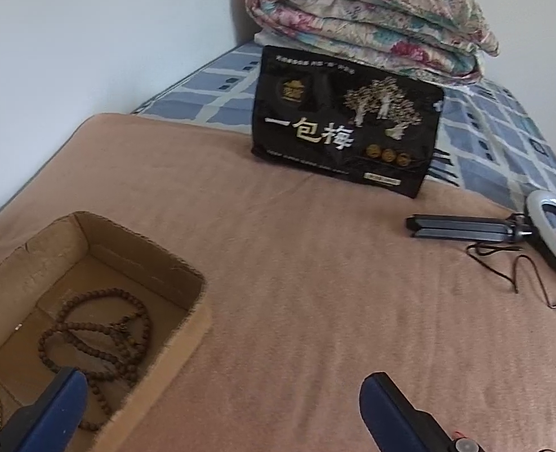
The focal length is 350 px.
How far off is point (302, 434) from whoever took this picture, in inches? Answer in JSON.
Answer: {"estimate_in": 8.8}
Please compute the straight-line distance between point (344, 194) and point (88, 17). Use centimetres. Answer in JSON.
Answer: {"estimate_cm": 49.6}
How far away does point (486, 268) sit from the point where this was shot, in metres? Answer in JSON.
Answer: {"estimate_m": 0.371}
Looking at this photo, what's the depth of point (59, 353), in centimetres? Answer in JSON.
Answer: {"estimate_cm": 23.8}
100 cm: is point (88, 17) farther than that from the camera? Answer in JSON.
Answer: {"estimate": false}
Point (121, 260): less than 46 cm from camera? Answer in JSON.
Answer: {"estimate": true}
